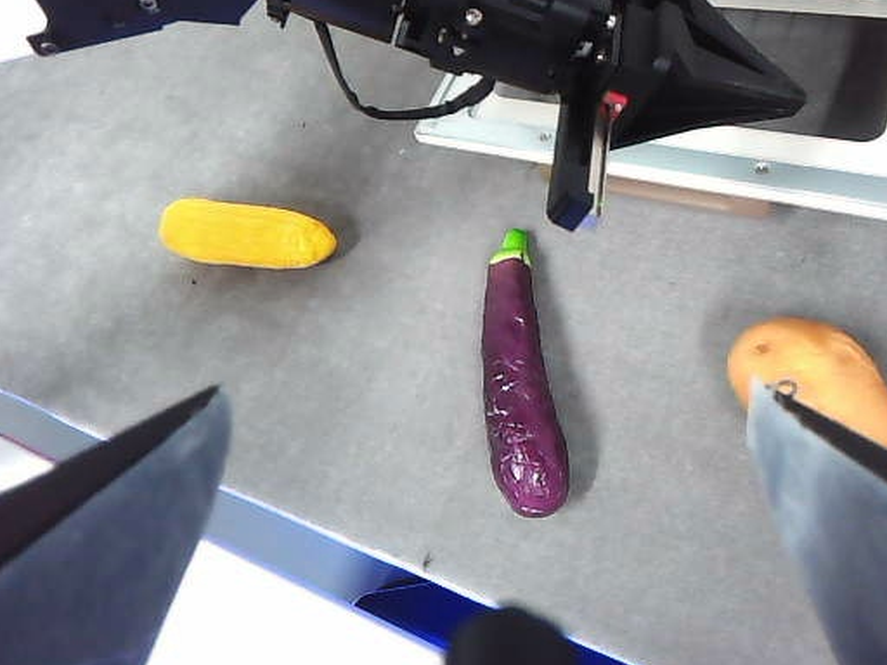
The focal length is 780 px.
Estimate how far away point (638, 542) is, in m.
0.401
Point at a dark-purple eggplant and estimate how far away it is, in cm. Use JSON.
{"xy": [520, 380], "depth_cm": 41.4}
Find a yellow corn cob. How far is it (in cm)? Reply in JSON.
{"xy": [246, 232], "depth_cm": 50.7}
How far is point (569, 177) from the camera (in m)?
0.258
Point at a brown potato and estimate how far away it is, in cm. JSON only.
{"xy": [815, 380], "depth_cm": 35.4}
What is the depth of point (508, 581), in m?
0.412
